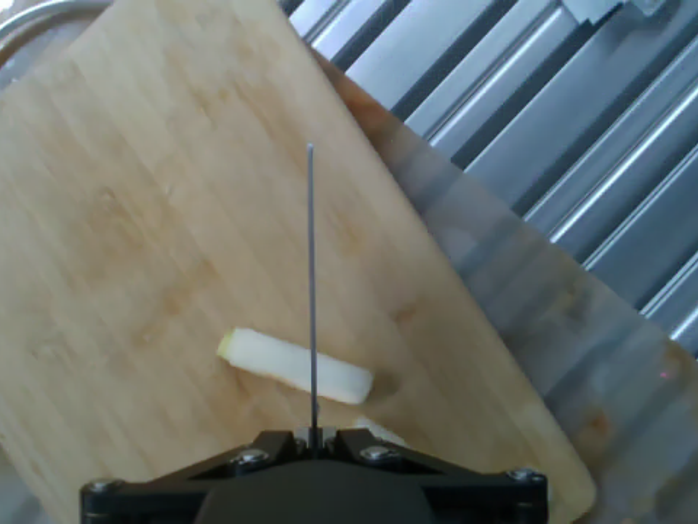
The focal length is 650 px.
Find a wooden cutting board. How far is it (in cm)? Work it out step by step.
Location: (82, 224)
Edges: (23, 476), (414, 214)
Size in the image = √((414 - 23)² + (476 - 214)²) = 471 px
True size ≈ 23.3 cm
Distance = focal length · true size / size in the image = 650 · 23.3 / 471 = 32.2 cm
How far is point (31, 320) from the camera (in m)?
0.32
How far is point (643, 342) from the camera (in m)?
0.34
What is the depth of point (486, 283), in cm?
34.0
